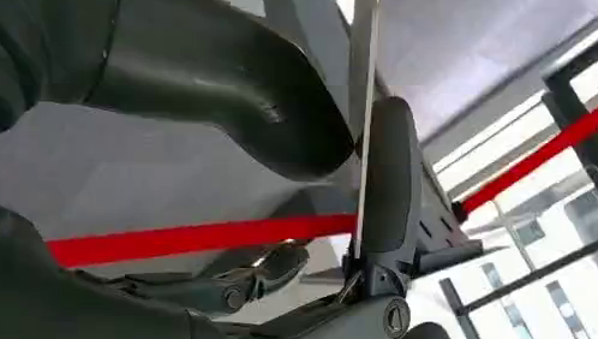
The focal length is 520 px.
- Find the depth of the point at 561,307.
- 3.36 metres
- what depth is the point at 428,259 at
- 1.11 metres
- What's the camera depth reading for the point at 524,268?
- 3.57 metres
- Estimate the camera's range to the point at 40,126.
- 1.93 metres
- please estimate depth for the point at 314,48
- 1.39 metres
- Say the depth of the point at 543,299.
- 3.44 metres
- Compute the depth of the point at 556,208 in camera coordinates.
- 3.45 metres
